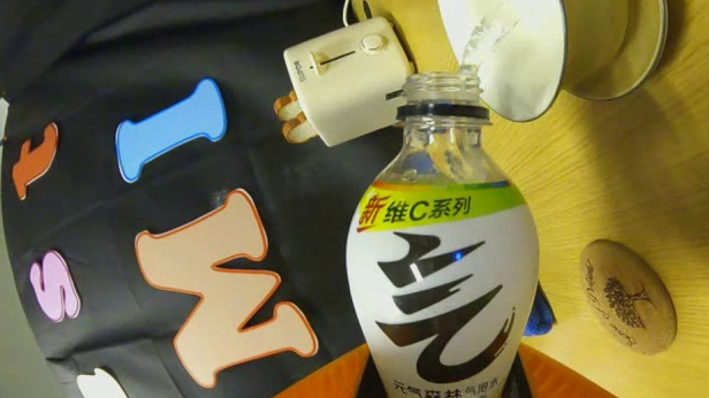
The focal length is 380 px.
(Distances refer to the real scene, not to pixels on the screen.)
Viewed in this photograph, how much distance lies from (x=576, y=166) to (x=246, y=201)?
0.647m

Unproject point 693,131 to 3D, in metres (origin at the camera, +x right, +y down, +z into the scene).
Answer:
(0.126, -0.030, 0.094)

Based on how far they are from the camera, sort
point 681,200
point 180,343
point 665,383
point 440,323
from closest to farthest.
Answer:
point 440,323 → point 681,200 → point 665,383 → point 180,343

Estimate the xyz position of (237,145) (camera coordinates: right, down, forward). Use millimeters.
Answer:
(-257, -127, 765)

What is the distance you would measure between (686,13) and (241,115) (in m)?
0.810

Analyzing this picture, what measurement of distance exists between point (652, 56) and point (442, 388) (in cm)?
14.0

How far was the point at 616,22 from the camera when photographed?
0.294 ft

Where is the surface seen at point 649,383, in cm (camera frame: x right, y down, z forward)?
(22.1, 17.4, 18.6)

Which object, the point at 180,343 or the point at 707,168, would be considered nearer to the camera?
the point at 707,168

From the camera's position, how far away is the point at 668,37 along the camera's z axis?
8.5cm

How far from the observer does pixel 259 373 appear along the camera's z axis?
643 millimetres

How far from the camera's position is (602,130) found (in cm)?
15.5

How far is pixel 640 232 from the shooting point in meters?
0.150

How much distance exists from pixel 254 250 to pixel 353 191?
235mm

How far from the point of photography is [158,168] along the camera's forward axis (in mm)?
781

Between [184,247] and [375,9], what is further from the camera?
[184,247]

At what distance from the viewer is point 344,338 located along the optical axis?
2.102 ft

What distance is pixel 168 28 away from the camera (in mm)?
844

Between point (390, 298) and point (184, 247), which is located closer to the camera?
point (390, 298)

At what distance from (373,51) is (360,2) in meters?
0.279

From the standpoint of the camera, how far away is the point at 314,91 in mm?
453

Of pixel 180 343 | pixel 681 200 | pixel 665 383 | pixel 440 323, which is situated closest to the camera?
pixel 440 323

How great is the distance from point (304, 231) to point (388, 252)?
2.047 feet
